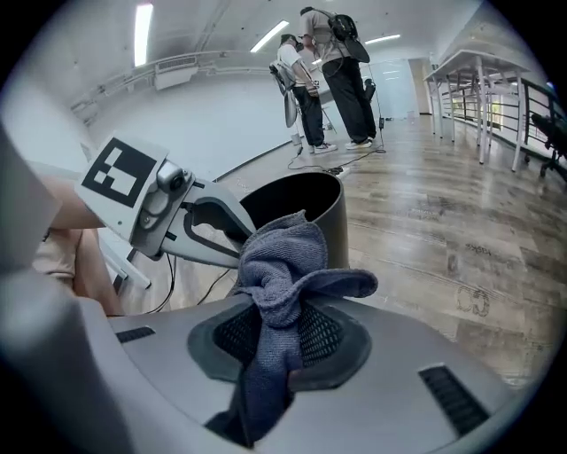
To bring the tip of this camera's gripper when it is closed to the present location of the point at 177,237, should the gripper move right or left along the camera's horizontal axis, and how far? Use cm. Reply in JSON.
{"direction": "left", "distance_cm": 10.1}

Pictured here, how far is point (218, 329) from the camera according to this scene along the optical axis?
4.9 centimetres

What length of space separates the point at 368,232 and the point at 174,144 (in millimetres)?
3641

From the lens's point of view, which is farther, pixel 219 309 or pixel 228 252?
pixel 228 252

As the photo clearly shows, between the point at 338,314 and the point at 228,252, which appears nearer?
the point at 338,314

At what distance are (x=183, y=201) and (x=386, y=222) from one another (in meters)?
0.542

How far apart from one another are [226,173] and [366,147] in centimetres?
307.5

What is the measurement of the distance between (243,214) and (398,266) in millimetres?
384

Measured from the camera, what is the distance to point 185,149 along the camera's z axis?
7.744ft

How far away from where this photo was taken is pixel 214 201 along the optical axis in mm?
155

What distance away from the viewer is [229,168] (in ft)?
10.281

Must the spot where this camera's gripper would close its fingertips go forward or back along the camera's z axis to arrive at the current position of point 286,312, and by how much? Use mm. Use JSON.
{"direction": "back", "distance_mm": 25}

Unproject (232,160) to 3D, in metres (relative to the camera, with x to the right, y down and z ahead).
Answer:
(-1.270, -1.663, 3.103)

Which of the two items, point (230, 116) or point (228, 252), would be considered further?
point (230, 116)

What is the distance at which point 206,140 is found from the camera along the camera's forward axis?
2.578m

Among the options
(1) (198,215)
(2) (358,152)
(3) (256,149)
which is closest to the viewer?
(1) (198,215)

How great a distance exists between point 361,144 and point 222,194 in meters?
1.599

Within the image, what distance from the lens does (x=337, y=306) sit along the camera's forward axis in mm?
70

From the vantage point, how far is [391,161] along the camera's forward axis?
2.394 ft

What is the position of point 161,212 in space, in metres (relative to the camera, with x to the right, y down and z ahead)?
(-0.119, -0.013, 0.105)

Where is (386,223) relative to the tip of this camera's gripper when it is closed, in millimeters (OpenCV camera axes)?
(363, -57, 283)

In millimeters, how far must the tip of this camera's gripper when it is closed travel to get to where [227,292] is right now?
408

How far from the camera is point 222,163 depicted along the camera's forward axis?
9.805ft

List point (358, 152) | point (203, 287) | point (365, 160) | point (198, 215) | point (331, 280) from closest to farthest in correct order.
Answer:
point (331, 280) → point (198, 215) → point (203, 287) → point (365, 160) → point (358, 152)

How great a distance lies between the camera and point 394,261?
11.36 inches

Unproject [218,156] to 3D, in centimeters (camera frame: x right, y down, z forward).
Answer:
(-155.7, -167.4, 287.1)

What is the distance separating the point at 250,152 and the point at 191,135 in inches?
59.95
